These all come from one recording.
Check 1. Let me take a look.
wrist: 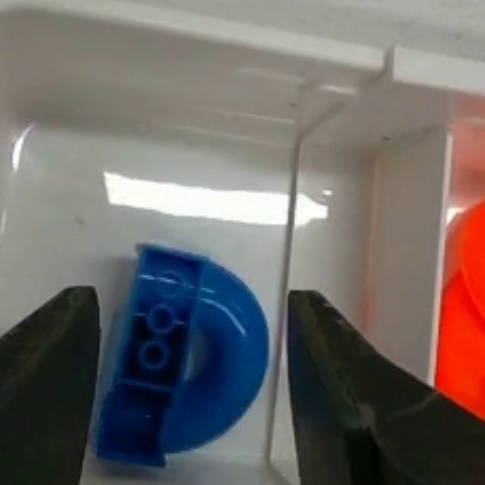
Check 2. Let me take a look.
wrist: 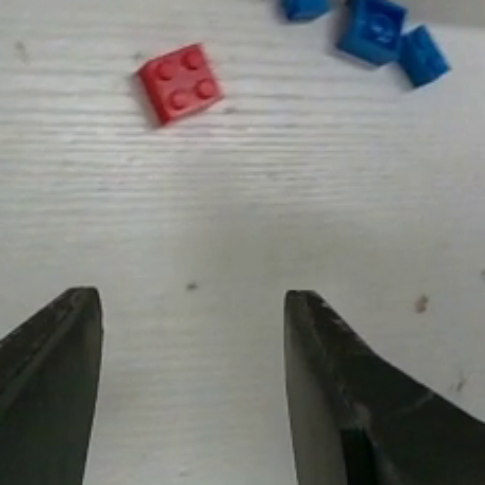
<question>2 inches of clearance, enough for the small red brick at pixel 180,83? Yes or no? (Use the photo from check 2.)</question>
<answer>Yes.</answer>
